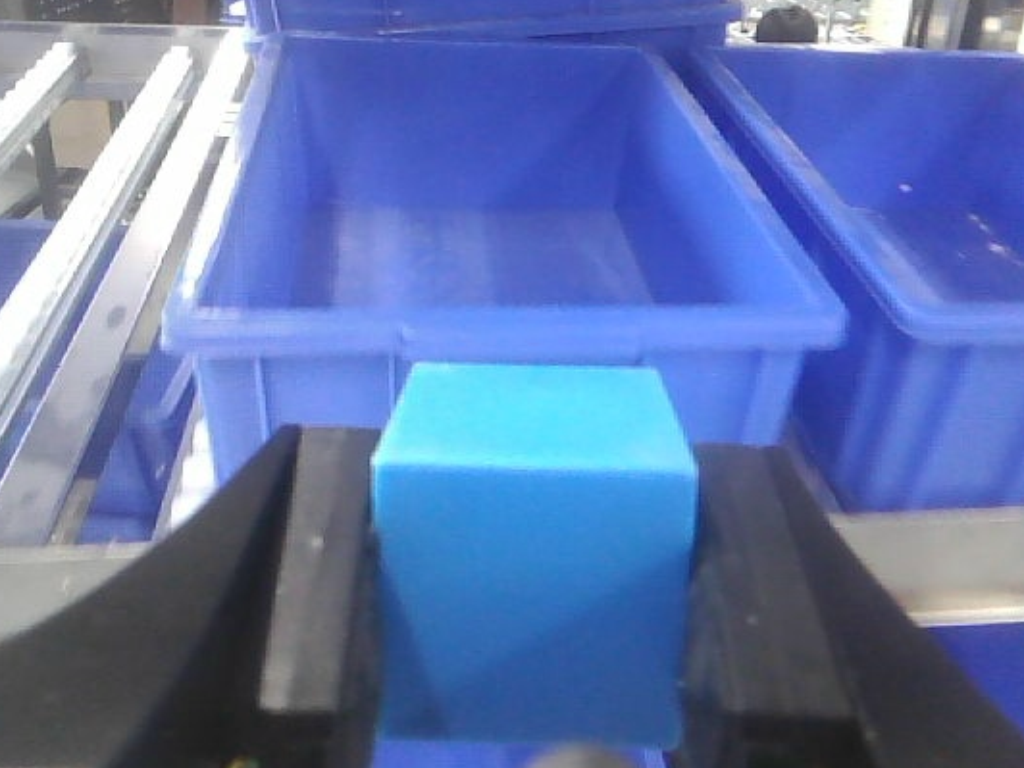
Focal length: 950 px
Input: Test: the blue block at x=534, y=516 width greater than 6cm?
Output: no
